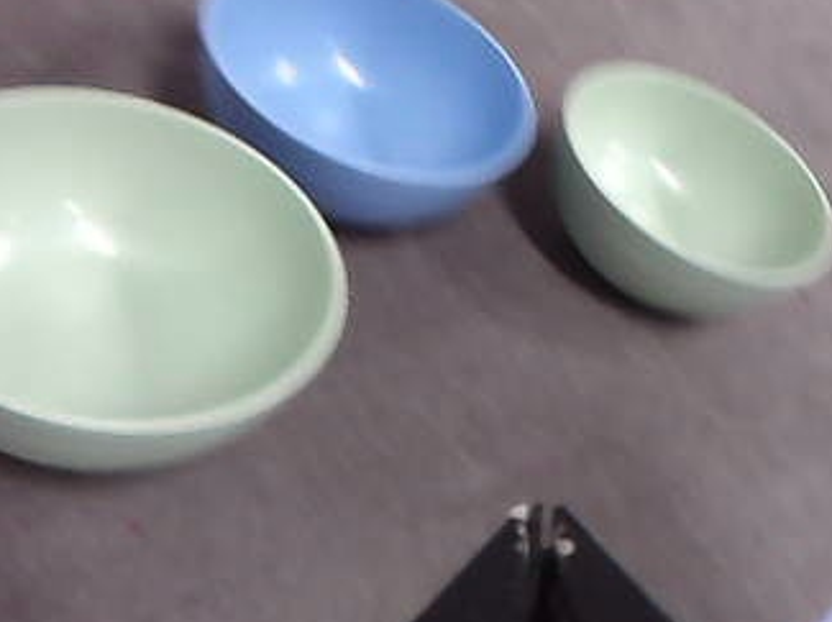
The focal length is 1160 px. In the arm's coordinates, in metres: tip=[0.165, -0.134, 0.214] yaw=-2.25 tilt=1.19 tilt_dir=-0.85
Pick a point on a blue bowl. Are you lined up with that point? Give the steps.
Blue bowl: pixel (354, 75)
Where the gripper would land if it went straight down: below the picture
Error right in the picture ≈ -0.008 m
Error up in the picture ≈ 0.376 m
Picture right, in the arm's axes = (cos(yaw), sin(yaw)) = (cos(-2.25), sin(-2.25)) = (-0.628, -0.778)
Picture up, in the arm's axes = (-sin(yaw), cos(yaw)) = (0.778, -0.628)
Move = error right · picture right + error up · picture up = -0.008 · (-0.628, -0.778) + 0.376 · (0.778, -0.628) = (0.298, -0.230) m
Target = tip + move = (0.165, -0.134) + (0.298, -0.230) = (0.463, -0.364) m
Distance to move = √(0.298² + (-0.230)²) = 0.376 m
Lined up (within 0.02 m)? 0.376 ≥ 0.02, so no
